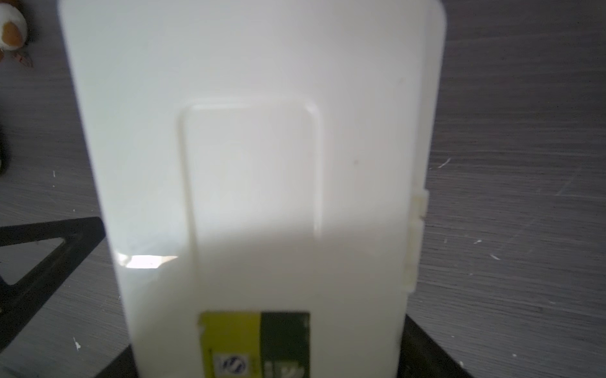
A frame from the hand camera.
### I'd like the distance from the camera to the spot at pixel (x=99, y=317). No need to be exact.
Approx. 30 cm.

### Can you tell how far the lid located at (x=255, y=161) is from the camera? No need to be exact.
Approx. 5 cm.

### distance from camera to the spot at pixel (x=120, y=357)? No need to be exact.
Approx. 6 cm.

### Which one's further back, the spot at pixel (x=535, y=192) or the spot at pixel (x=251, y=176)?
The spot at pixel (x=535, y=192).

